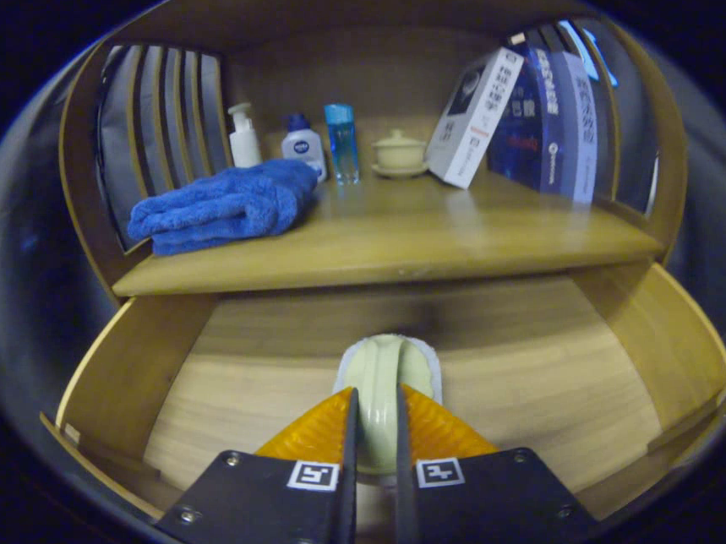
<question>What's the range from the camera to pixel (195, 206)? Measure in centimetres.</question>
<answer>19.5 centimetres or so.</answer>
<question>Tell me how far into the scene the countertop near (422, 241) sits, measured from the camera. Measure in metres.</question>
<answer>It's 0.186 metres away.</answer>
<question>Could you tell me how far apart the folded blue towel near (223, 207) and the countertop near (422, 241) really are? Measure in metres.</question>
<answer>I'd say 0.155 metres.</answer>
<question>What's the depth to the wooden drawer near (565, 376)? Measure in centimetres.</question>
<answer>18.6 centimetres or so.</answer>
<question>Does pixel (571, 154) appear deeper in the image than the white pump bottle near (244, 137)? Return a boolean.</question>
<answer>False</answer>
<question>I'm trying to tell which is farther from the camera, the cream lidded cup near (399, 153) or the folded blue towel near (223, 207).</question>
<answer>the cream lidded cup</answer>
